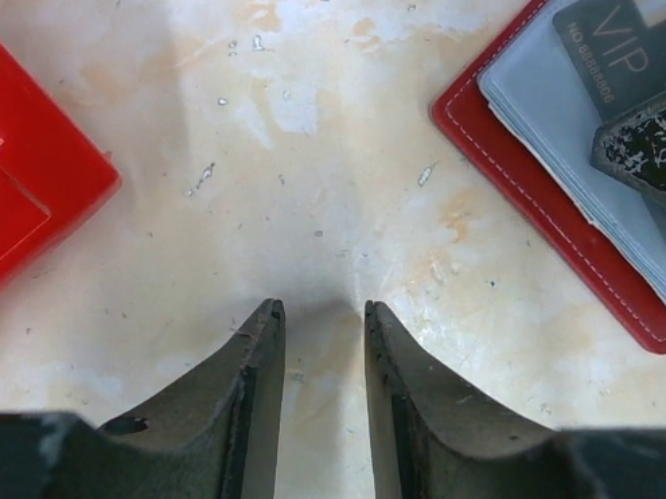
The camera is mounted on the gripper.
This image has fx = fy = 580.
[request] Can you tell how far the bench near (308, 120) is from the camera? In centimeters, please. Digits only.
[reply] 15.9
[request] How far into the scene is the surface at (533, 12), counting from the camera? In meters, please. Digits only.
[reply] 0.173
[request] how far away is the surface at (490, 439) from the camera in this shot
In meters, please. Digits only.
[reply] 0.068
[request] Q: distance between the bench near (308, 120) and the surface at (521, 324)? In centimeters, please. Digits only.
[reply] 8.5
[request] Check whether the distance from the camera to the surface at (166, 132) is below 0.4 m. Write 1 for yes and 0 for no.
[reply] 1
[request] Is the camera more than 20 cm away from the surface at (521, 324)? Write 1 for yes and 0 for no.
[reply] 0
